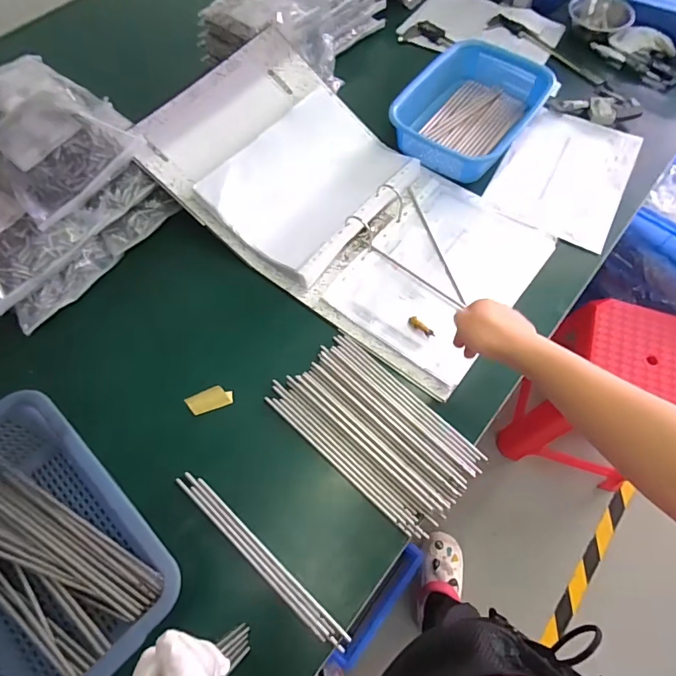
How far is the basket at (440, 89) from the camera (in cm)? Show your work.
Endpoints: (511, 52), (420, 163)
Physical size ~ 25.6 cm
Size in the image = sqrt((511 - 420)**2 + (163 - 52)**2) = 144 px
Focal length ~ 440 px
Depth = focal length * physical size / size in the image = 440 * 25.6 / 144 = 78.2 cm
